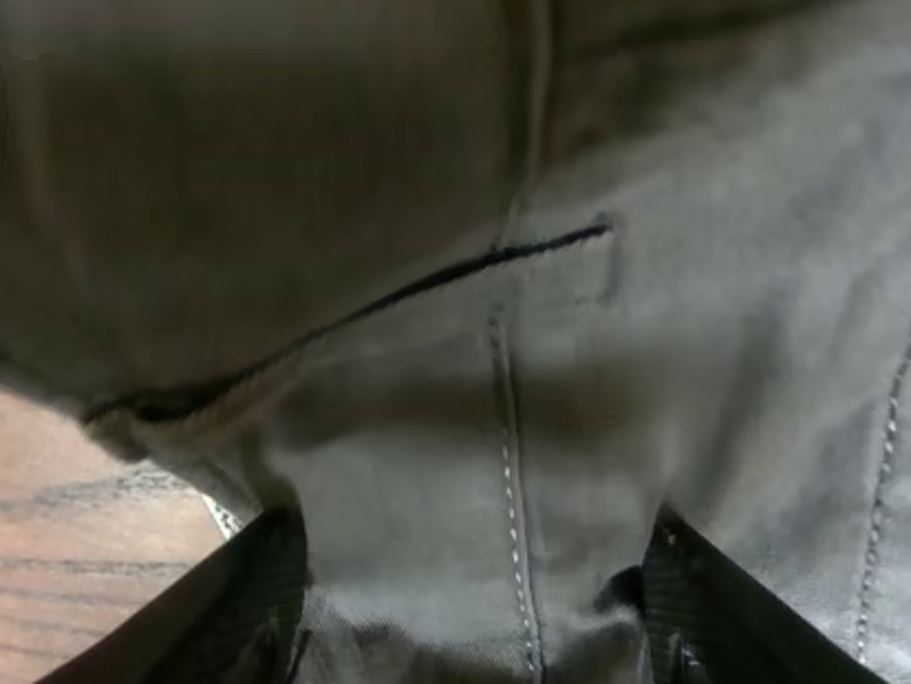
distance camera the grey cloth at column 757, row 137
(in meters) A rough figure will do.
0.08 m

What side-to-side motion aligns the claw with the grey cloth at column 757, row 137 (meters)? A rough figure will do.
0.03 m to the right

In the camera's picture, would you move the gripper up or down to point at the grey cloth at column 757, row 137?
up

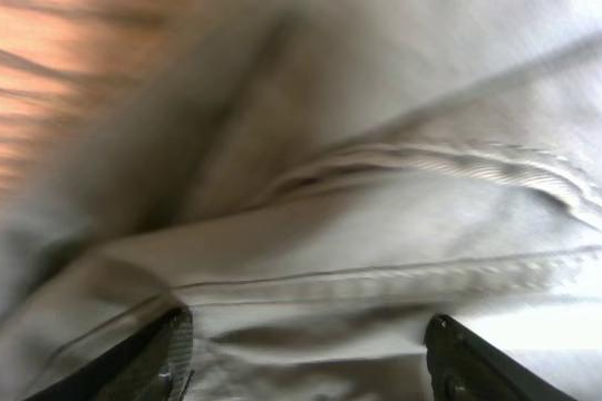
distance camera the grey cloth at column 426, row 177
(in meters) A rough figure will do.
0.09 m

What side-to-side motion aligns the claw with the grey cloth at column 426, row 177 (meters)? A rough figure will do.
0.03 m to the right

In the camera's picture, would you move the gripper up or down to point at the grey cloth at column 426, row 177?
up

